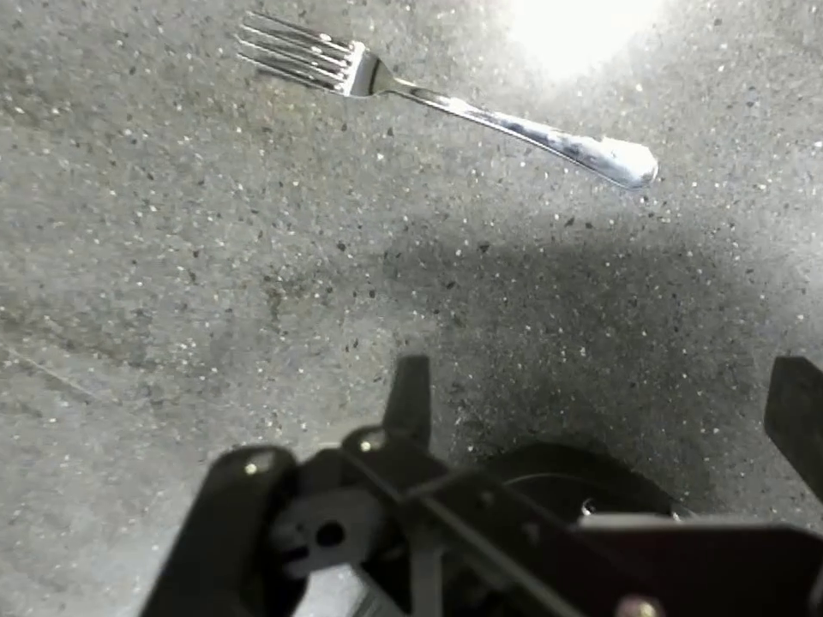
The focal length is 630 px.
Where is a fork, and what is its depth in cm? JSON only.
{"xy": [507, 123], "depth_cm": 29.5}
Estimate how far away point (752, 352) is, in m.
0.318
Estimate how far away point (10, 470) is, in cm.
38.0
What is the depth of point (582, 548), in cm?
8.0
